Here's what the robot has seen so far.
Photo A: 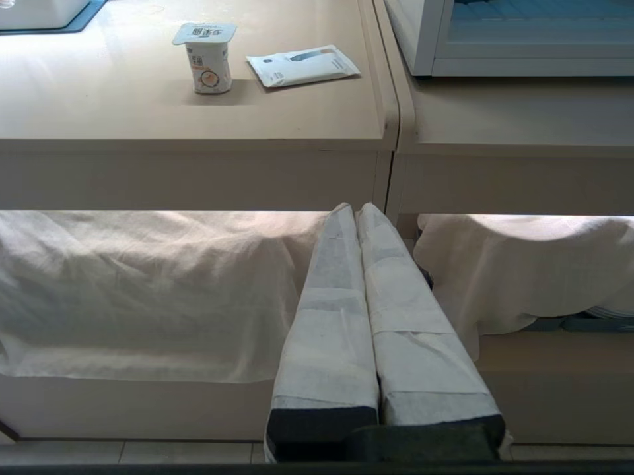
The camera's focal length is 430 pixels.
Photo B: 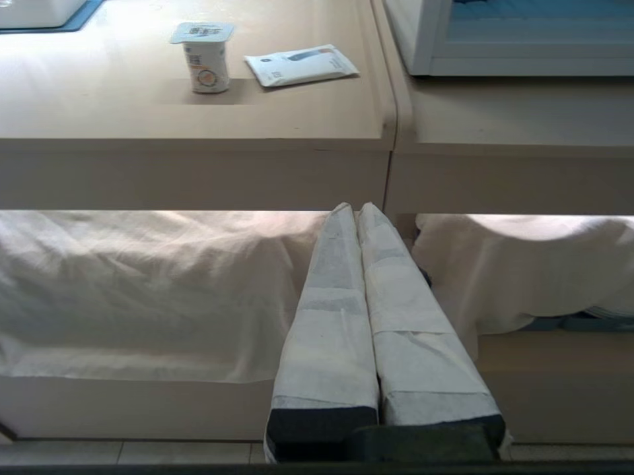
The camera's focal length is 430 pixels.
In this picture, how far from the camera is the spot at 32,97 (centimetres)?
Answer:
49.6 centimetres
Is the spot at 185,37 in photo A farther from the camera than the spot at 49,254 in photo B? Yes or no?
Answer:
no
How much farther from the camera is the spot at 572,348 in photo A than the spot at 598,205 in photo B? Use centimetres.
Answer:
33.2 centimetres
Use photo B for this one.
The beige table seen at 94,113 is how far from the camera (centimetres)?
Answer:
46.8 centimetres
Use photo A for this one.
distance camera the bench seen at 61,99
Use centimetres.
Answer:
49.3 centimetres
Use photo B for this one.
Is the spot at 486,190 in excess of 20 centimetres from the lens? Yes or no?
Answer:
yes
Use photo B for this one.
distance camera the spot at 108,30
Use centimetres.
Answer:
65.1 centimetres
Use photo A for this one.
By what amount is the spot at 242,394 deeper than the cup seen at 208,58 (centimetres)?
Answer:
38.0 centimetres
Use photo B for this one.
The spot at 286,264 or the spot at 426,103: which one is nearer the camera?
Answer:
the spot at 426,103
